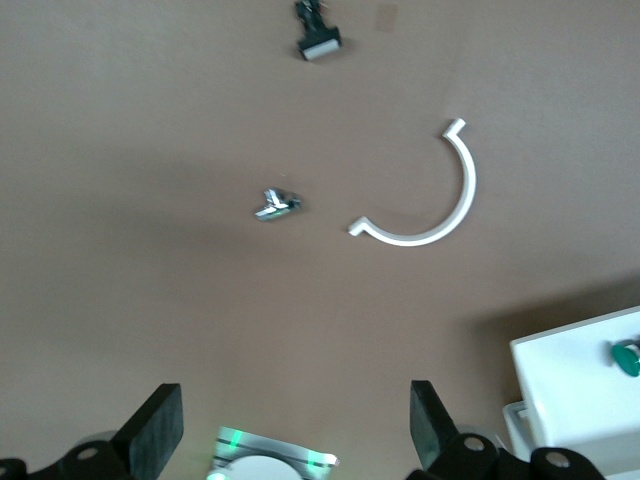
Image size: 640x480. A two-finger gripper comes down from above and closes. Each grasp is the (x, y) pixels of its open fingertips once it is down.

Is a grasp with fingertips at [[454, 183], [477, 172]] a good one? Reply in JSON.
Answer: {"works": true}

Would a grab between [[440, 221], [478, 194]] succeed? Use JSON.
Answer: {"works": false, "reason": "finger_hits_object"}

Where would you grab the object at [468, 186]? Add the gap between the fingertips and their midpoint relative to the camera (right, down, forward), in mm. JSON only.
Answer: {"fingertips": [[439, 214], [457, 230]], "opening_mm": 33, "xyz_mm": [165, -29, 509]}

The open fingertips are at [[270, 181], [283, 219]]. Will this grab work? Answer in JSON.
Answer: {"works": true}

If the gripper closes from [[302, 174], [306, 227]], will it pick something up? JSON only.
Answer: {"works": false, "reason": "slips"}

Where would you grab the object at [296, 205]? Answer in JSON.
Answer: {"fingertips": [[270, 180], [283, 220]]}

